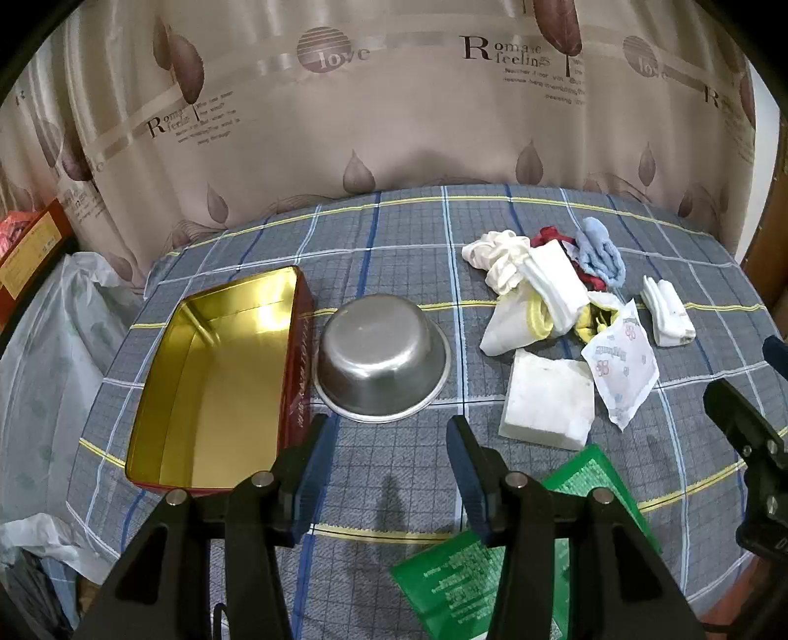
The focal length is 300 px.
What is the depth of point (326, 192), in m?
0.457
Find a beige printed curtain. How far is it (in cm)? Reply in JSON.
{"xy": [394, 123], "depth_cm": 36.1}
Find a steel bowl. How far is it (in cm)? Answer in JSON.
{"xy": [382, 355], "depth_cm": 23.1}
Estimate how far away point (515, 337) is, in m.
0.222
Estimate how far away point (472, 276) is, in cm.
32.8
